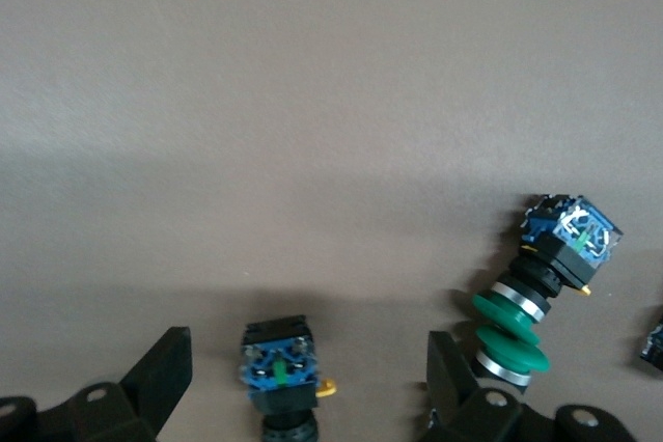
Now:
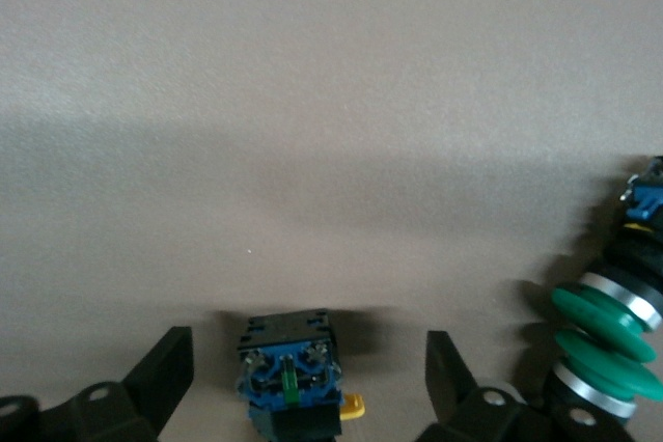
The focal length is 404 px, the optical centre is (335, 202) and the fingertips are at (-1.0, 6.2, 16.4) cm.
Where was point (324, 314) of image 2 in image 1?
[304, 318]
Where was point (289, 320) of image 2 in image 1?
[278, 324]
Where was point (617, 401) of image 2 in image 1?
[518, 374]
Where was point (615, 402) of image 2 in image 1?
[516, 375]
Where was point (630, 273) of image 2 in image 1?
[522, 282]
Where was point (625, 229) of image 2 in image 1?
[521, 249]
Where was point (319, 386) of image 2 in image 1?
[300, 371]
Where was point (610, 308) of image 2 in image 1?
[509, 308]
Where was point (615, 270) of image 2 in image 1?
[513, 280]
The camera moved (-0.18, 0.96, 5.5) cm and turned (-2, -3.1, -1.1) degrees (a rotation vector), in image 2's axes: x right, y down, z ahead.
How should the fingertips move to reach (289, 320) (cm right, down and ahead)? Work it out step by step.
In image 1: (278, 324)
Lens distortion: small
Without the rotation = (278, 324) rotated by (2, 3.1, 1.1) degrees = (298, 307)
Disparity in y = 307 - 320 = -13 px
Pixels from centre = 307 - 202 = 105 px
Depth = (focal length × move down - pixels from centre × move ahead) / disparity = (404 × 0.96 - 105 × 5.5) / (-13) = (387.84 - 577.5) / (-13) = -189.66 / (-13) = 14.6 cm
Right of the camera = (x - centre x) × depth / focal length = (289 - 335) × 14.6 / 404 = -1.7 cm
Down from the camera = (y - centre y) × depth / focal length = (320 - 202) × 14.6 / 404 = 4.3 cm
From the fingertips = (right, down, depth) - fingertips = (-1.7, 4.3, 14.6) - (-1.0, 6.2, 16.4) = (-0.7, -1.9, -1.8) cm
Between the fingers? no
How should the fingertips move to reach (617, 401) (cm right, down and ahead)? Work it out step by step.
In image 1: (518, 374)
Lens distortion: small
Without the rotation = (518, 374) rotated by (2, 3.1, 1.1) degrees = (539, 366)
Disparity in x = 539 - 617 = -78 px
Pixels from centre = 539 - 335 = 204 px
Depth = (focal length × move right - pixels from centre × move ahead) / disparity = (404 × (-0.18) - 204 × 5.5) / (-78) = (-72.72 - 1122) / (-78) = -1194.72 / (-78) = 15.3 cm
Right of the camera = (x - centre x) × depth / focal length = (617 - 335) × 15.3 / 404 = 10.7 cm
Down from the camera = (y - centre y) × depth / focal length = (401 - 202) × 15.3 / 404 = 7.5 cm
From the fingertips = (right, down, depth) - fingertips = (10.7, 7.5, 15.3) - (-1.0, 6.2, 16.4) = (11.7, 1.3, -1.1) cm
Between the fingers? no
